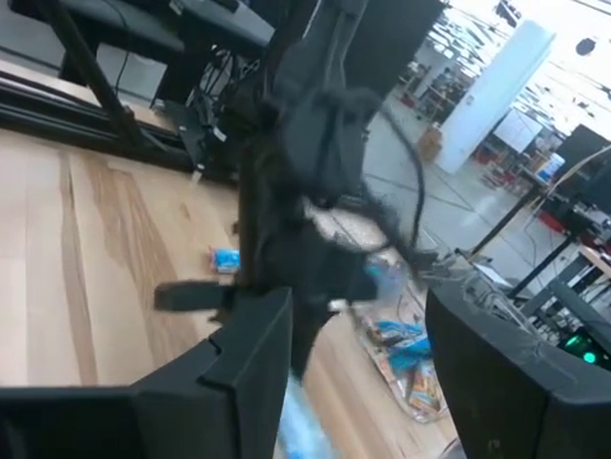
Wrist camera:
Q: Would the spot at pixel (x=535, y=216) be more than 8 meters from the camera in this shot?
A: no
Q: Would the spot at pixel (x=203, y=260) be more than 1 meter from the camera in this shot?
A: no
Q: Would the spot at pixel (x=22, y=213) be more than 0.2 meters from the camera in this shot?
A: yes
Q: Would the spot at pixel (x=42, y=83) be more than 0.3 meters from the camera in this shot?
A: yes
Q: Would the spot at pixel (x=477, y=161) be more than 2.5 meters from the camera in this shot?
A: yes
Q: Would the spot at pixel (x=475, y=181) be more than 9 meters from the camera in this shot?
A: no
